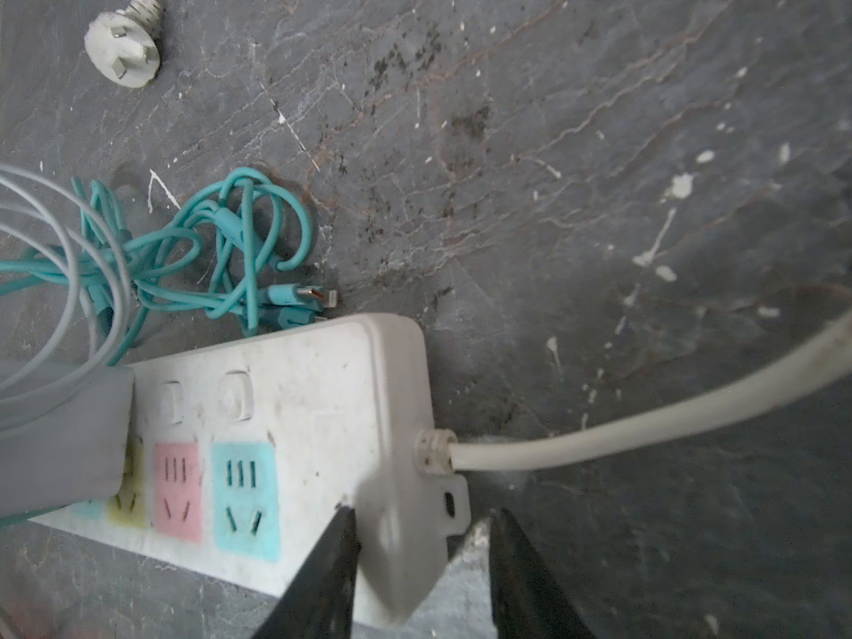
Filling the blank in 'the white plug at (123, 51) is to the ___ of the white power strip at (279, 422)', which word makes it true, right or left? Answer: left
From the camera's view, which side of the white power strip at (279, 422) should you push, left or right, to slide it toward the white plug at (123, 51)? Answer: right
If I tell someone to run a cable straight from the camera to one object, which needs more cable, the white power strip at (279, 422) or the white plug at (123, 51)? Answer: the white plug
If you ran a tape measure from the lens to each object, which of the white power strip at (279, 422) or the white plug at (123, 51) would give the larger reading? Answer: the white plug
